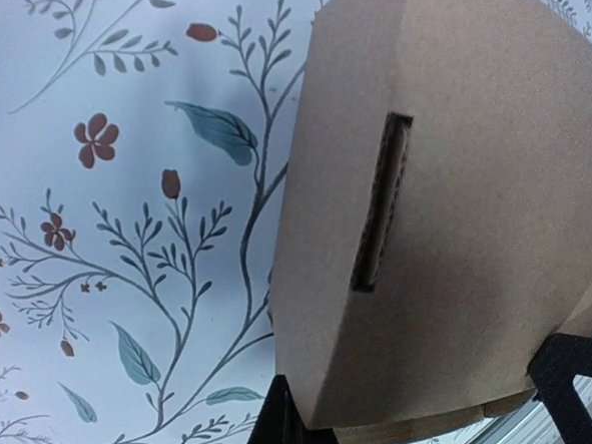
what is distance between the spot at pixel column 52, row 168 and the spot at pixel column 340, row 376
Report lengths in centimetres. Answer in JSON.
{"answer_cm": 10.6}
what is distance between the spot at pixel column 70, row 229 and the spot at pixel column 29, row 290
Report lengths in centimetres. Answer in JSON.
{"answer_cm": 3.4}
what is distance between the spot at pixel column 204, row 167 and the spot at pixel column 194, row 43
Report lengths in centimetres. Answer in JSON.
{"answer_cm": 4.0}
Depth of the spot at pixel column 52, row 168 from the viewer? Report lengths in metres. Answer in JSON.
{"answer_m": 0.093}
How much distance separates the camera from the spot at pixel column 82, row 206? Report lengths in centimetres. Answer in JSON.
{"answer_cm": 9.9}
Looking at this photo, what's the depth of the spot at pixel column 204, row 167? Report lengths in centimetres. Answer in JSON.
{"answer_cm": 10.5}
